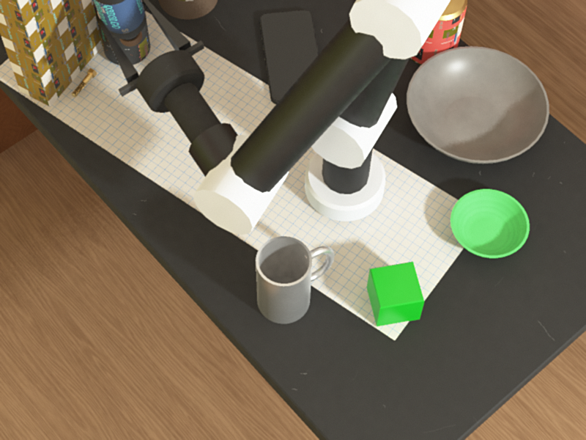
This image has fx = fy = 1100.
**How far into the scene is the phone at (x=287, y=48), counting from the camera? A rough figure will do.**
Depth: 1.6 meters.

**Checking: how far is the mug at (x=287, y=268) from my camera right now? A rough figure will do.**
It's 1.4 meters away.

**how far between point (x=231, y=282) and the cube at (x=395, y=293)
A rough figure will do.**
It comes to 0.2 meters.

